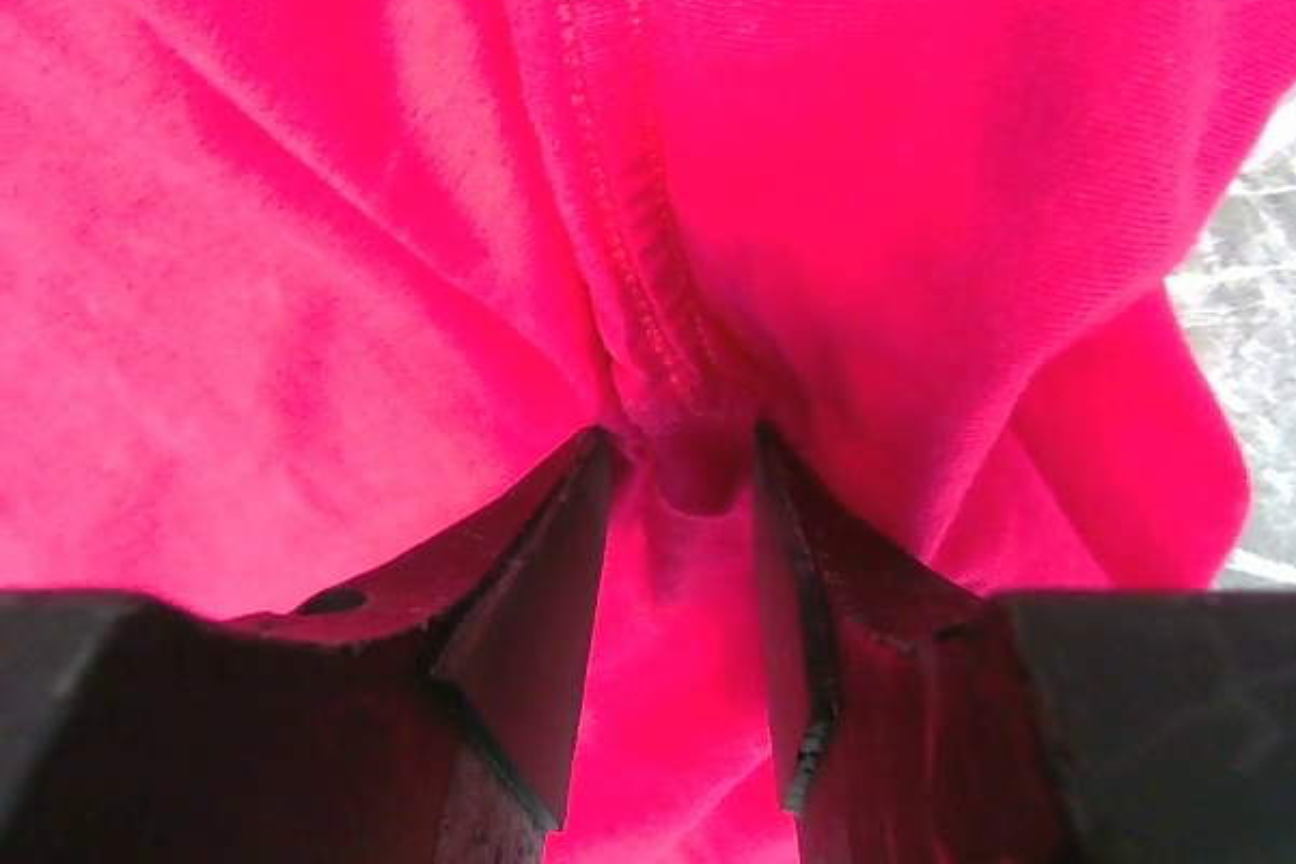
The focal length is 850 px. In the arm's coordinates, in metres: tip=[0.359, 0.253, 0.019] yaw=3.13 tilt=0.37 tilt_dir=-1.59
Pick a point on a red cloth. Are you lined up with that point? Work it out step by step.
Red cloth: at (438, 151)
Where the gripper would land: (677, 447)
Offset right in the image ≈ -0.031 m
Offset up in the image ≈ 0.057 m
Image right, in the arm's axes = (cos(yaw), sin(yaw)) = (cos(3.13), sin(3.13)) = (-1.000, 0.012)
Image up, in the arm's axes = (-sin(yaw), cos(yaw)) = (-0.012, -1.000)
Move = offset right × image right + offset up × image up = -0.031 × (-1.000, 0.012) + 0.057 × (-0.012, -1.000) = (0.030, -0.057) m
Target = tip + move = (0.359, 0.253) + (0.030, -0.057) = (0.389, 0.196) m
Distance to move = √(0.030² + (-0.057)²) = 0.064 m
Lined up (within 0.02 m)? 0.064 ≥ 0.02, so no
